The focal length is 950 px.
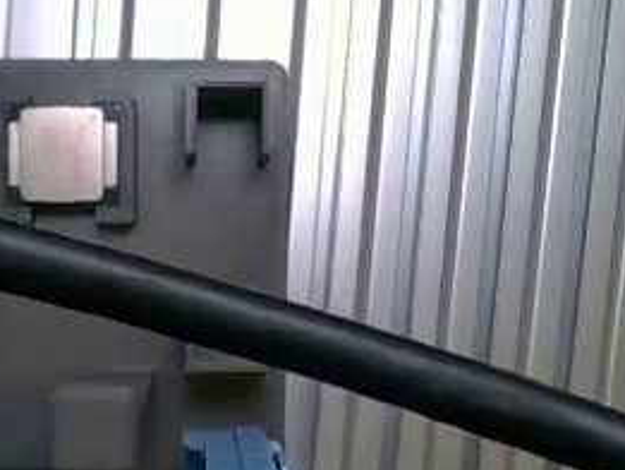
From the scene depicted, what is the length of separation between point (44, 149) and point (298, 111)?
119mm

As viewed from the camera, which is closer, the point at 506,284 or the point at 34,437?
the point at 34,437

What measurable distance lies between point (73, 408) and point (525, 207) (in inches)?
9.99

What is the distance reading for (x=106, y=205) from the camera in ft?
1.398

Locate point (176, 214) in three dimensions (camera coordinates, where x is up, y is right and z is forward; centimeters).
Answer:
(0.9, -6.3, 43.7)

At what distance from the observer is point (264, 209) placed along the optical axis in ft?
1.456

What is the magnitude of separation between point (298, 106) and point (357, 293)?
0.300 feet

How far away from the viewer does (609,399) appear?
18.35 inches

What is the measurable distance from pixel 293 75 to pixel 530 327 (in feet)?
0.535

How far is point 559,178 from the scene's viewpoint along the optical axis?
1.535ft

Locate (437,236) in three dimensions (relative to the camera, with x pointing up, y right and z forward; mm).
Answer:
(-2, 57, 459)

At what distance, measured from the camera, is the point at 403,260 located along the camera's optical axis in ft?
1.504

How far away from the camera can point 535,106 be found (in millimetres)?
468

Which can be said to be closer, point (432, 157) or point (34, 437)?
point (34, 437)

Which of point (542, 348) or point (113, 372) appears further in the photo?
point (542, 348)

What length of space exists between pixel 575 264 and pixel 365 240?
102mm

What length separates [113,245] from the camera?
431 millimetres

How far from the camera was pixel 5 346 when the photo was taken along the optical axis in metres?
0.423

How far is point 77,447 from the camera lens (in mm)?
294

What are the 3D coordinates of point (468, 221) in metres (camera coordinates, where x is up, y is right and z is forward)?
(0.005, 0.072, 0.461)

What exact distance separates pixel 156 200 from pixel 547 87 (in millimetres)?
190
